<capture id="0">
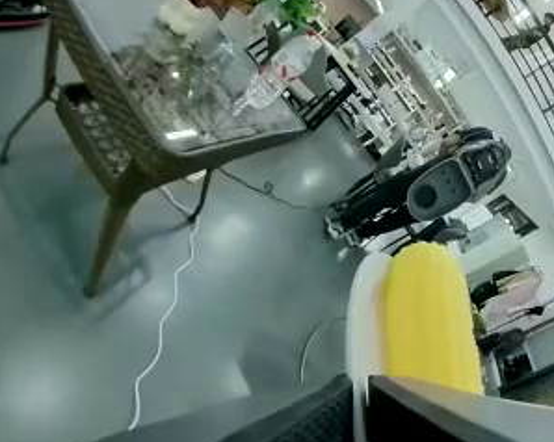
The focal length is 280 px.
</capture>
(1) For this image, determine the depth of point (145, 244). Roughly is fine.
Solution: 105 centimeters
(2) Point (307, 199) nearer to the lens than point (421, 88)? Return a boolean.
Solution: true
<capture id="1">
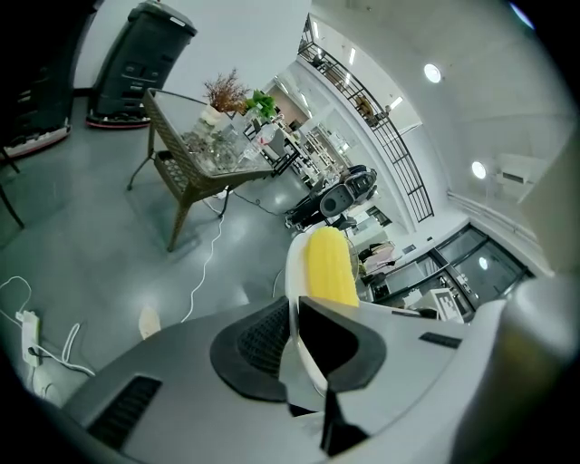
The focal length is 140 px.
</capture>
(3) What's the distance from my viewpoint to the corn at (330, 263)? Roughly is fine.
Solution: 14 centimeters
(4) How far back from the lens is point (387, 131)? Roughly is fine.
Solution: 346 centimeters
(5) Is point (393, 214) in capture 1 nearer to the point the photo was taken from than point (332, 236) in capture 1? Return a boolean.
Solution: false
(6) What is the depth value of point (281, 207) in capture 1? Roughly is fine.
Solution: 218 centimeters
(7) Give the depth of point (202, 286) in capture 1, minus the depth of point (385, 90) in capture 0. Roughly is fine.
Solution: -343 centimeters
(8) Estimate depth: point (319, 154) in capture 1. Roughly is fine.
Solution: 422 centimeters
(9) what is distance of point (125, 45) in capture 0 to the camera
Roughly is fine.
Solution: 50 centimeters
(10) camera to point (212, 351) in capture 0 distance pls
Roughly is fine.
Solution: 97 centimeters
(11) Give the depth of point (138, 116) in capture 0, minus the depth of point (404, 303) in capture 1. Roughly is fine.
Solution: -272 centimeters
